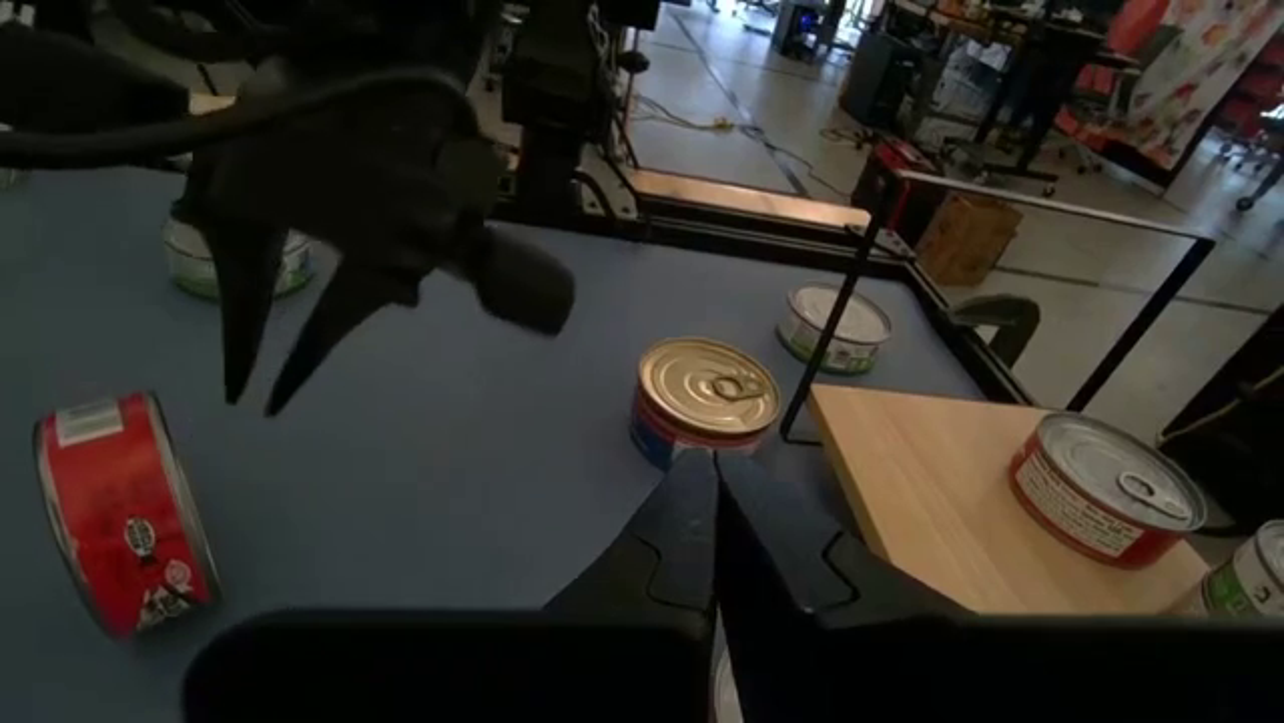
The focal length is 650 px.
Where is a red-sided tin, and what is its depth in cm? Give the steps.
Position in the image: (117, 499)
Edge pixels: (84, 406), (160, 622)
Span in pixels = √((160 − 84)² + (622 − 406)²) = 229 px
Physical span ≈ 7.9 cm
Distance from the camera = focal length × physical span / span in pixels = 650 × 7.9 / 229 = 22.4 cm
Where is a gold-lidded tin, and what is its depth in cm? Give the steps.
Position in the image: (707, 400)
Edge pixels: (634, 402), (779, 402)
Span in pixels = 779 − 634 = 145 px
Physical span ≈ 8.6 cm
Distance from the camera = focal length × physical span / span in pixels = 650 × 8.6 / 145 = 38.6 cm
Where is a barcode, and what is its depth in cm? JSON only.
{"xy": [87, 422], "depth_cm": 21.8}
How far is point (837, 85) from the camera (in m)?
4.866
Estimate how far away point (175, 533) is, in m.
0.217
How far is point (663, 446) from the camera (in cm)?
36.7
